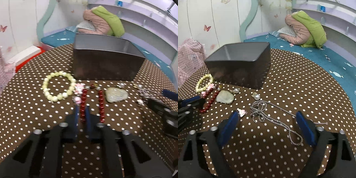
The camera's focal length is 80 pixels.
Q1. Is it the case that the pale jade pendant seen at (x=115, y=94) is closer to the camera than the surface at (x=43, y=34)? Write 1 for yes and 0 for no.
A1. 1

Q2. Which of these is closer to the viewer: the open dark grey box seen at (x=106, y=61) or the surface at (x=61, y=31)?
A2. the open dark grey box seen at (x=106, y=61)

Q3. Could you estimate how far the surface at (x=76, y=70) is from the camera, in inches?
A3. ~5.9 inches

Q4. In this picture, how far from the camera is the surface at (x=35, y=65), in inches?
A4. ~7.3 inches

Q5. whether the surface at (x=42, y=25) is farther from the viewer than the surface at (x=24, y=91)
Write 1 for yes and 0 for no.
A5. 1

Q6. Estimate the distance that separates the pale jade pendant seen at (x=115, y=94) and the open dark grey box seen at (x=106, y=61). Give it in inches.
A6. ~2.3 inches

